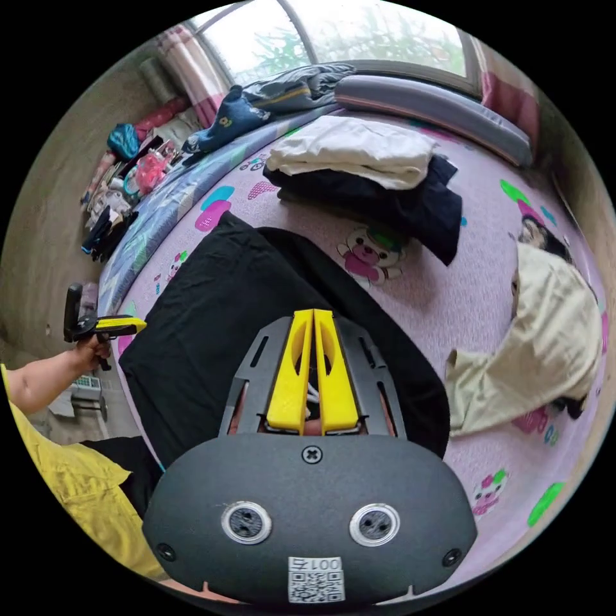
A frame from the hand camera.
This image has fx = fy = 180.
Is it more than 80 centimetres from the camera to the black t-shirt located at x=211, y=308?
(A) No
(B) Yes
(A) No
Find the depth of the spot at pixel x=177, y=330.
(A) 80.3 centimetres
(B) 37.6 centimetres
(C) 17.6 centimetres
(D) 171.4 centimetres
(B) 37.6 centimetres
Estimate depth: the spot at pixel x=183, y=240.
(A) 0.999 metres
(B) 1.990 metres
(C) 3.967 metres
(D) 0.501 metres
(D) 0.501 metres
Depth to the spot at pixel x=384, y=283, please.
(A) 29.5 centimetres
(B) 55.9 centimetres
(A) 29.5 centimetres
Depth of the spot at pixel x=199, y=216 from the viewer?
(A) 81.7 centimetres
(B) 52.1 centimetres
(B) 52.1 centimetres
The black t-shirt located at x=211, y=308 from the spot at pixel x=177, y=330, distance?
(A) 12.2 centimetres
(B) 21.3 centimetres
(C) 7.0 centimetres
(A) 12.2 centimetres
